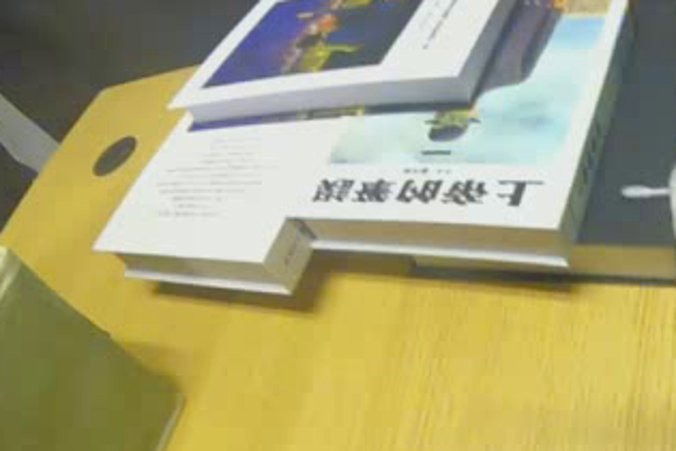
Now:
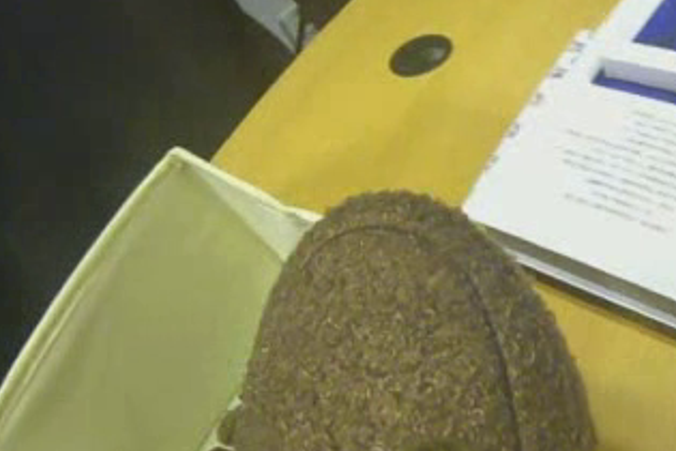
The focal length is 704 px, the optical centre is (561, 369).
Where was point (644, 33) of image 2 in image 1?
[212, 79]
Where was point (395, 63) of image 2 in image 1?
[98, 166]
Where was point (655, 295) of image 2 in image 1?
[207, 261]
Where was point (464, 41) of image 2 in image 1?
[144, 137]
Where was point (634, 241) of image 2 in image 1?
[194, 228]
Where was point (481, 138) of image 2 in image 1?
hidden
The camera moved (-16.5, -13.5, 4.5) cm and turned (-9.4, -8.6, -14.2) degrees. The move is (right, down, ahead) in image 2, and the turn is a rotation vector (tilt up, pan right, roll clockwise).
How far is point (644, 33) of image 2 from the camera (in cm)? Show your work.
In image 1: (212, 79)
Lens distortion: too large to triangulate
Depth: about 36.2 cm
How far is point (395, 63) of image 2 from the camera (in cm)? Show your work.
In image 1: (98, 166)
Lens distortion: too large to triangulate
Depth: about 56.2 cm
